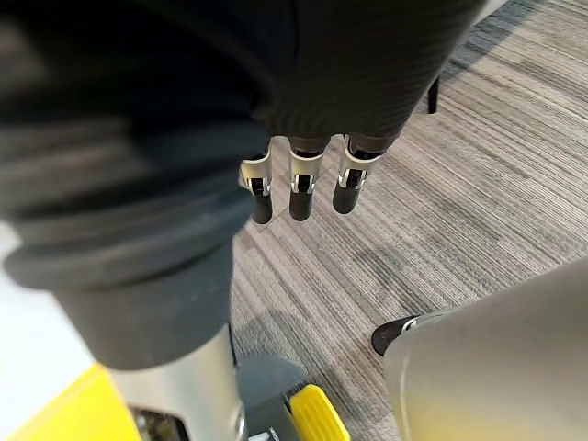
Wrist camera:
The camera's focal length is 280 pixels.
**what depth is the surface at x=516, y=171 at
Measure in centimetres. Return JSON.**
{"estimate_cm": 52.4}

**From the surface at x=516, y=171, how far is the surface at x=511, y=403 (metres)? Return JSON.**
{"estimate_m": 0.573}

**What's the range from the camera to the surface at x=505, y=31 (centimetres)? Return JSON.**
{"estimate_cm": 60.8}

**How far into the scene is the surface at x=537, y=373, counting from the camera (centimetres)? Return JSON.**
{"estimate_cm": 10.3}

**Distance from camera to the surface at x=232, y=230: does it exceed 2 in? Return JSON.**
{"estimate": true}

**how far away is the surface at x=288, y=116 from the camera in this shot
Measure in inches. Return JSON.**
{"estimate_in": 2.8}

